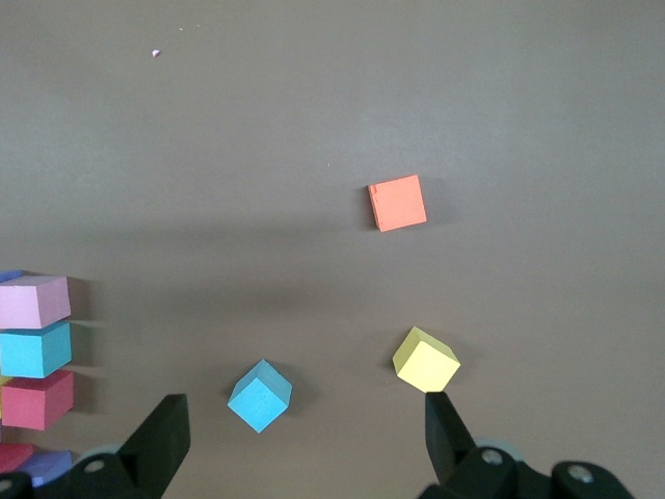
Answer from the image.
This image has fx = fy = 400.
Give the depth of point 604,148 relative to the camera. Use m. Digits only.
0.540

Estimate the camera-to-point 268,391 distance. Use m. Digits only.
0.543

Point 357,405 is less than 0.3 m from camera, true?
No.

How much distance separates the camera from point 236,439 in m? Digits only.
0.620

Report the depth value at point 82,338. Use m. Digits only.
0.599

